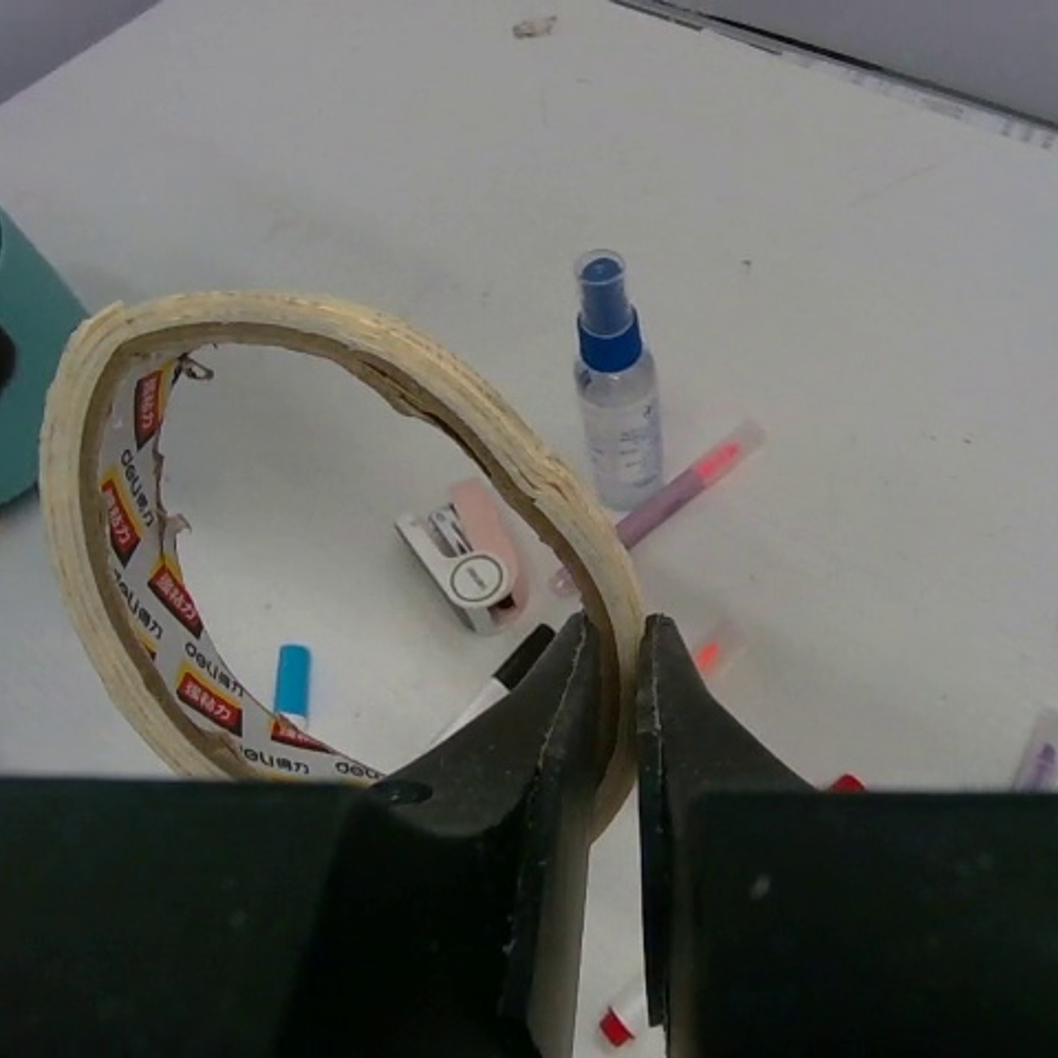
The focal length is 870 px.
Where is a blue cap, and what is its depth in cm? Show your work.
Pixel: (607, 325)
Opposite edges: (601, 249), (613, 370)
Span in the image = √((613 - 601)² + (370 - 249)²) = 122 px
Real span ≈ 4.2 cm
Distance from the camera = focal length × real span / span in the image = 870 × 4.2 / 122 = 30.0 cm
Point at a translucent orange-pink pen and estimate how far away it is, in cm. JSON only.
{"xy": [715, 463], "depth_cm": 39.0}
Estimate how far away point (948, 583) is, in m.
0.36
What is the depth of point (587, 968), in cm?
29.9
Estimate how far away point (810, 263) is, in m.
0.46
